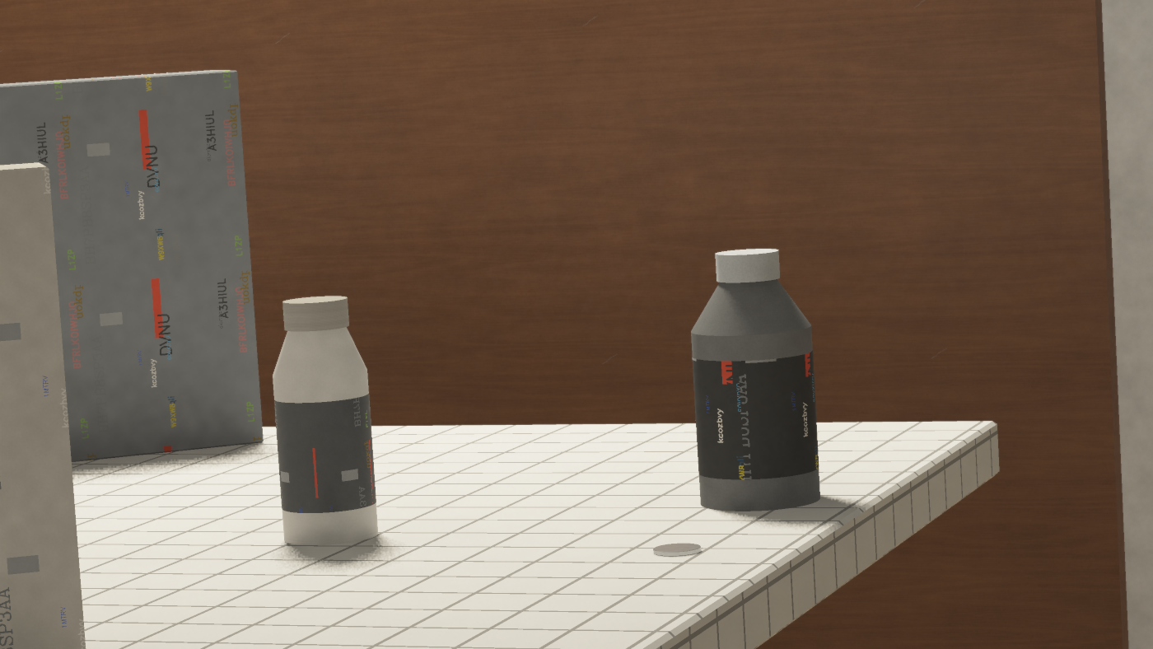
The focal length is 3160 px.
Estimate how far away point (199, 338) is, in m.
1.79
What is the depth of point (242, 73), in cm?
215.8
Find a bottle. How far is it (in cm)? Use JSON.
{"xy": [324, 427], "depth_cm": 144.8}
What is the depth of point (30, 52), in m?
2.21
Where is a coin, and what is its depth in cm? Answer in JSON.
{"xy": [677, 549], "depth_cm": 137.6}
